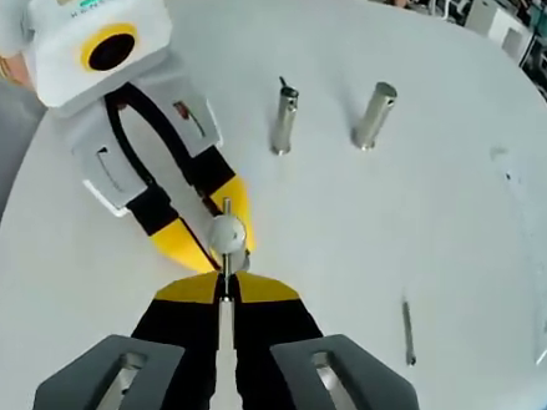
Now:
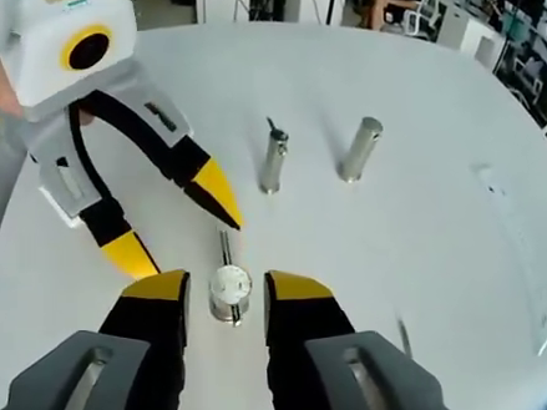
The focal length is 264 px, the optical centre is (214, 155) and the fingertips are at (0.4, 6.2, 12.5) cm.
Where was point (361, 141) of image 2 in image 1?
[375, 107]
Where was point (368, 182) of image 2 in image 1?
[381, 151]
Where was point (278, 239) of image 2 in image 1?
[285, 203]
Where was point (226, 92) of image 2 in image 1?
[243, 55]
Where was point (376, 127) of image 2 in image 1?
[390, 93]
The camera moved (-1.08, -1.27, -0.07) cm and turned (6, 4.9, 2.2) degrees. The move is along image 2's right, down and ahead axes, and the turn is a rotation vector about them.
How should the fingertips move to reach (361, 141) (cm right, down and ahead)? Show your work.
In image 1: (375, 107)
Lens distortion: too large to triangulate
Estimated depth ≈ 19.5 cm
Right of the camera ≈ 12.2 cm
Down from the camera ≈ -1.2 cm
Offset = (right, down, depth) − fingertips = (12.2, -1.2, 19.5) − (0.4, 6.2, 12.5) = (11.8, -7.4, 7.0) cm
Would the fingertips close on that exact spot? no
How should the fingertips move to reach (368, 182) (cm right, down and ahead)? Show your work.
In image 1: (381, 151)
Lens distortion: too large to triangulate
Estimated depth ≈ 22.5 cm
Right of the camera ≈ 14.9 cm
Down from the camera ≈ 2.7 cm
Offset = (right, down, depth) − fingertips = (14.9, 2.7, 22.5) − (0.4, 6.2, 12.5) = (14.5, -3.5, 10.0) cm
Would the fingertips close on that exact spot? no
